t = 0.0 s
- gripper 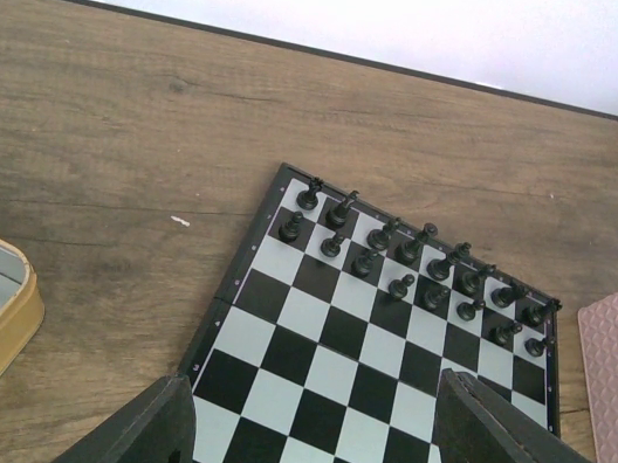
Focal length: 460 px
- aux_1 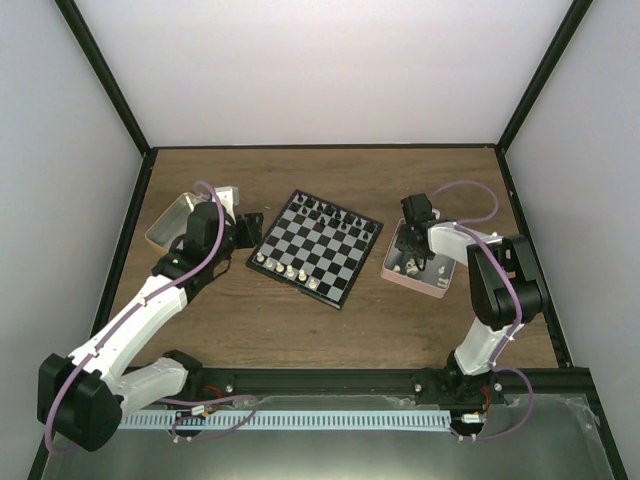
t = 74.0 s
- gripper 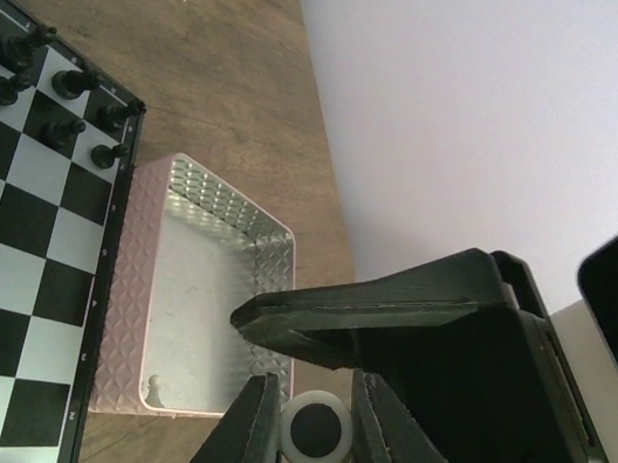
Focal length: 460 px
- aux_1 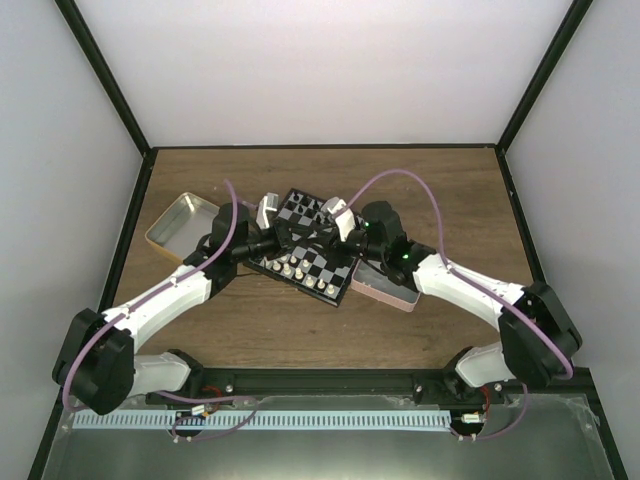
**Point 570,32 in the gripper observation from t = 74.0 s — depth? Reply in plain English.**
Roughly 24.4 inches.

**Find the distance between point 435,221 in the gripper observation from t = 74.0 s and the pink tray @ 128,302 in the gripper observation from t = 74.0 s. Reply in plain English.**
Roughly 20.8 inches.

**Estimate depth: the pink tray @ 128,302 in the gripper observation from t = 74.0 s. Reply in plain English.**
I'd say 11.0 inches.

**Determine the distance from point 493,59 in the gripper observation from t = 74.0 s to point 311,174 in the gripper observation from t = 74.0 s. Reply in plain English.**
They're about 12.5 inches apart.

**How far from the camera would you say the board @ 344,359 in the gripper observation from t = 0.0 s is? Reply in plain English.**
Around 12.4 inches.

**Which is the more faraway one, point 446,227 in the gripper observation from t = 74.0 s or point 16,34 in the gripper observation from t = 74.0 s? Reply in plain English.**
That's point 446,227 in the gripper observation from t = 74.0 s.

